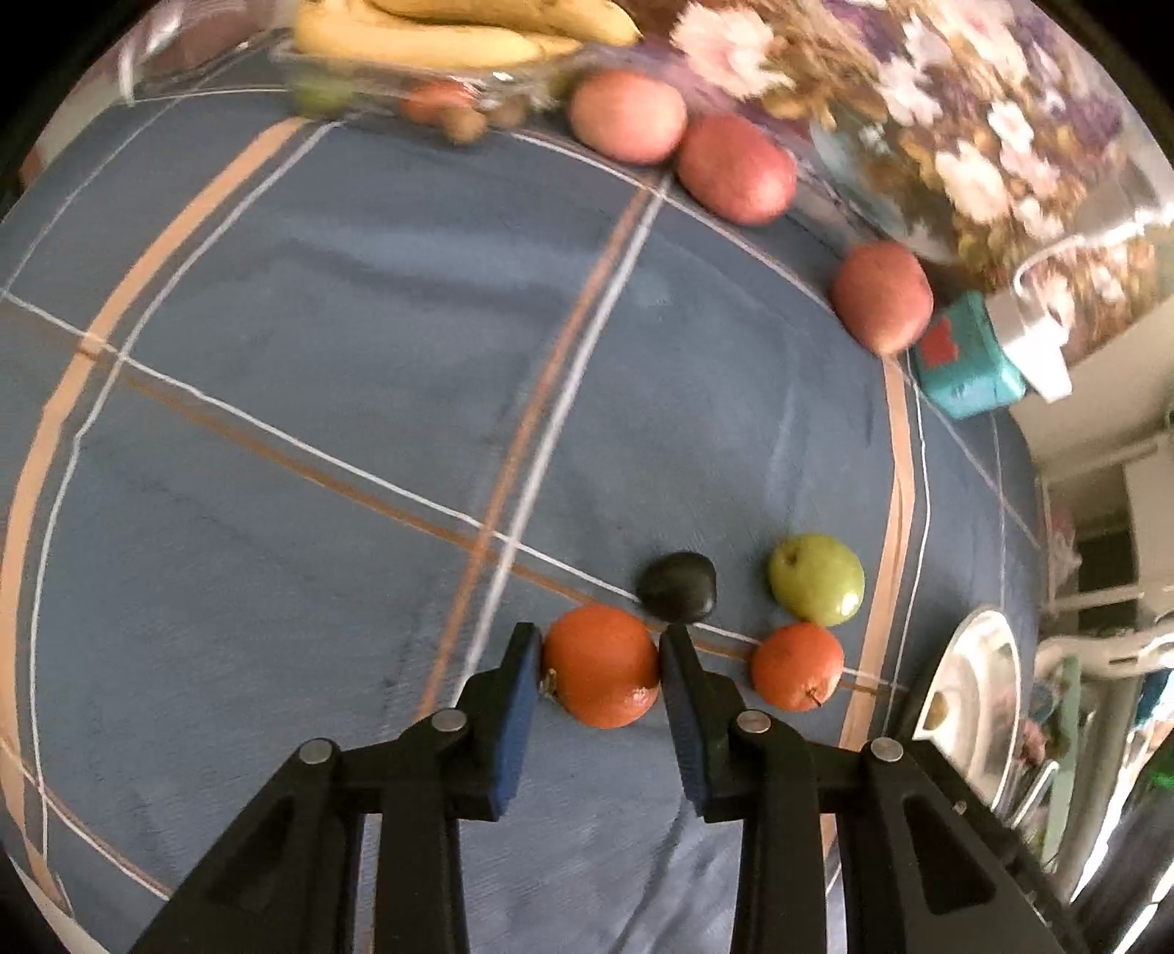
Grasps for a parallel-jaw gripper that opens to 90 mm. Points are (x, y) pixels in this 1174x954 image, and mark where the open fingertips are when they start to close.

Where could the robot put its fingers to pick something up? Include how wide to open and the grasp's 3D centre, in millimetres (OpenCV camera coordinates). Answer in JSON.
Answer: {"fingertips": [[750, 610], [839, 633]], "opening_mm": 60, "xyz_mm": [91, 48, 181]}

